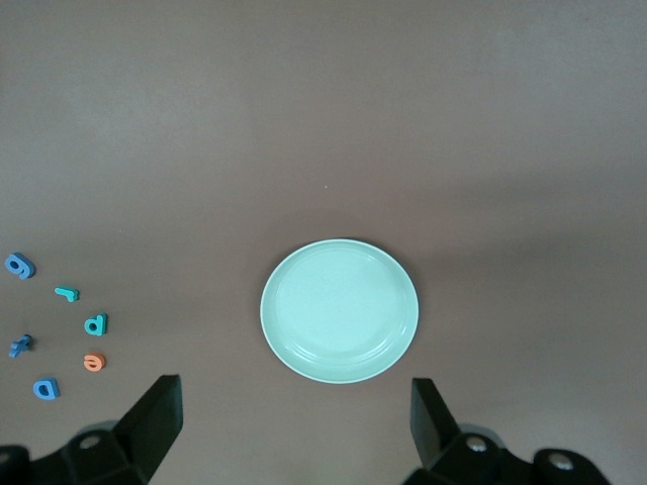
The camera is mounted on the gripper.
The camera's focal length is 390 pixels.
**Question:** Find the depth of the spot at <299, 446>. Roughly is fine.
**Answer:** It's about 23 inches away.

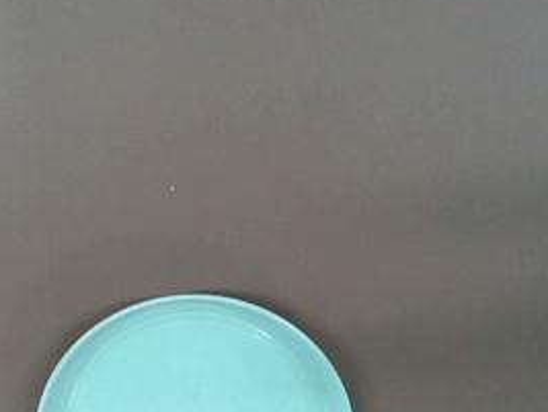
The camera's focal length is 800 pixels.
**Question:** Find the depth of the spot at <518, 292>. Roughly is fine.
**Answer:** It's about 20 inches away.

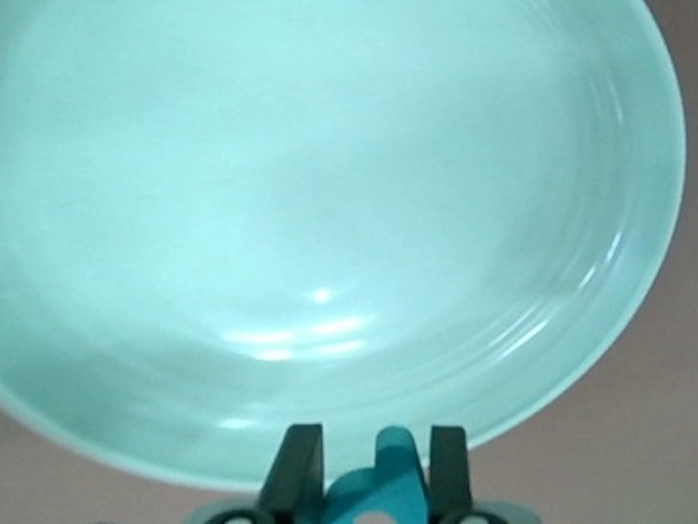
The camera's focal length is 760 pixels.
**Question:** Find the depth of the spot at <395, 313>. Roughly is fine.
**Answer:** It's about 10 inches away.

